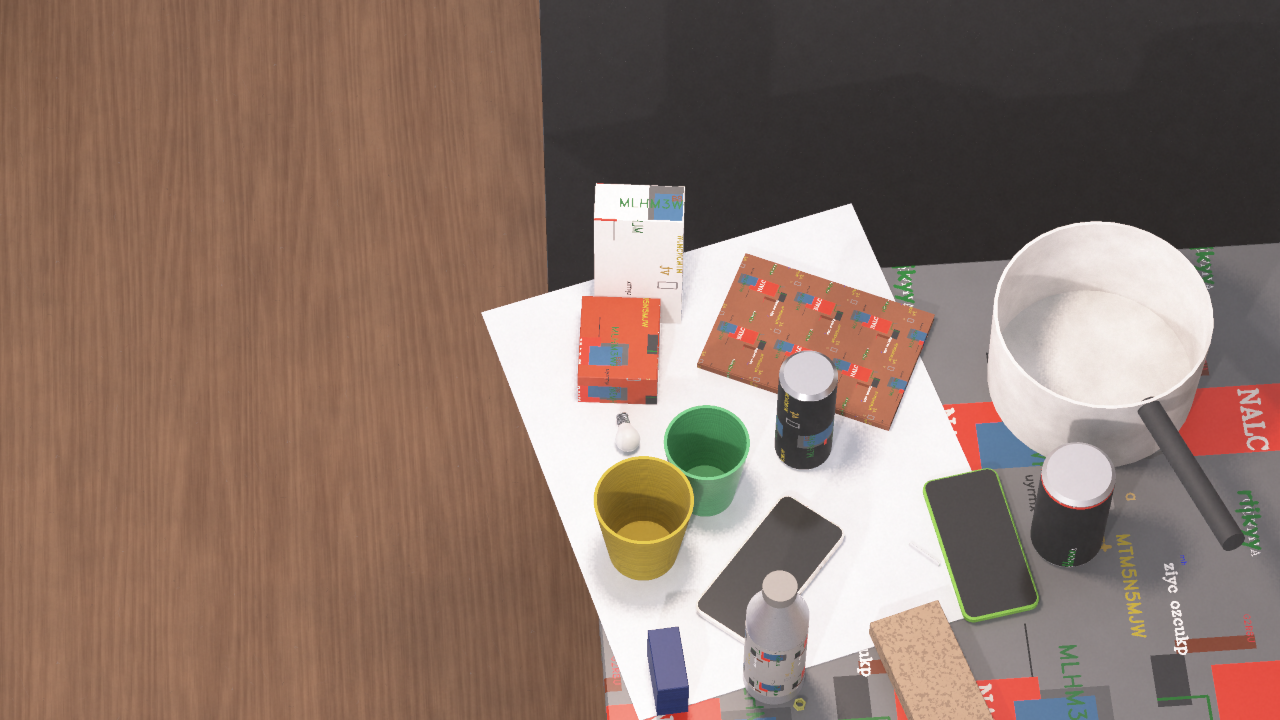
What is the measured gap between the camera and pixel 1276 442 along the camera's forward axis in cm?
369.4

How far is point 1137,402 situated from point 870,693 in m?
0.355

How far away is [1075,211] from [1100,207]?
0.027 metres

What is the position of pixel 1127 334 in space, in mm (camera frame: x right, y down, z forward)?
(458, -24, 3749)

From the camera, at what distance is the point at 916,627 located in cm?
356.7

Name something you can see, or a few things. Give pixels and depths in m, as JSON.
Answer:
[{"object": "pot", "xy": [1105, 351], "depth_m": 3.739}, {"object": "box", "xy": [619, 350], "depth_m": 3.686}]

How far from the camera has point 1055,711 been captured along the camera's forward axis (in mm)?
3552

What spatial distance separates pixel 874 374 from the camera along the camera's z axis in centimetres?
371.8

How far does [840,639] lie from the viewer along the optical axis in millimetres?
3586

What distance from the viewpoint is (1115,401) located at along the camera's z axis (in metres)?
3.711

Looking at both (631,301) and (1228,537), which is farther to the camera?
(631,301)

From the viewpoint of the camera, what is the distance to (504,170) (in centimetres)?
494.2

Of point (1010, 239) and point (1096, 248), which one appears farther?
point (1010, 239)

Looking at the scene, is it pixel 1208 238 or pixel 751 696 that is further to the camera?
pixel 1208 238

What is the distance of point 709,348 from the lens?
3.731 metres

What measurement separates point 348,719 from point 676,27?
997 mm

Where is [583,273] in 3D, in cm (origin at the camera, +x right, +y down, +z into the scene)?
(-6.2, -9.5, 439.2)

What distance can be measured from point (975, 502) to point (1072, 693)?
8.08 inches
